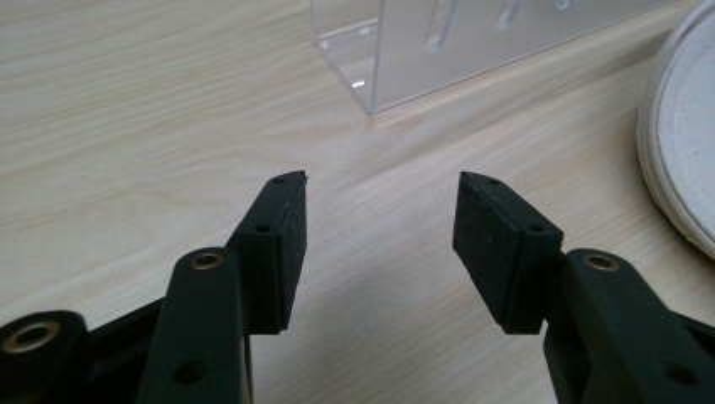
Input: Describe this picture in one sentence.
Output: An open black two-jaw gripper is over a light wood-grain table, with a clear plastic slotted piece at the top and a round, pale, fabric-like item at the right edge.
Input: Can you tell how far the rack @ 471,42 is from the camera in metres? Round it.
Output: 0.17 m
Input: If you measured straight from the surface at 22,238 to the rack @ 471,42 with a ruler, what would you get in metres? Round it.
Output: 0.20 m
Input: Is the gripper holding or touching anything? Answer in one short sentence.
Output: No, its jaws are open with nothing between them.
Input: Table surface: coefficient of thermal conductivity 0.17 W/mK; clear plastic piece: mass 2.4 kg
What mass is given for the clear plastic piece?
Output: 2.4 kg
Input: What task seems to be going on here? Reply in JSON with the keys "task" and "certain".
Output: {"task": "unclear; the open gripper is positioned over a table", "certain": false}
